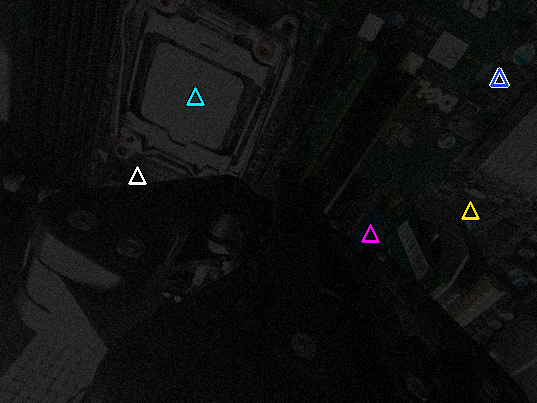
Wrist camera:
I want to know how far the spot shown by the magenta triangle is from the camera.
18.1 centimeters
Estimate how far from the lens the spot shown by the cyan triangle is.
15.8 centimeters
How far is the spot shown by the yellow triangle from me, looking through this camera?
17.9 centimeters
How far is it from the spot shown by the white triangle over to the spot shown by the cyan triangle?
6.4 centimeters
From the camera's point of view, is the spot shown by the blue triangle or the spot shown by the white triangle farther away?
The spot shown by the white triangle
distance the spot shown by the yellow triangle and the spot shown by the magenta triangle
5.6 centimeters
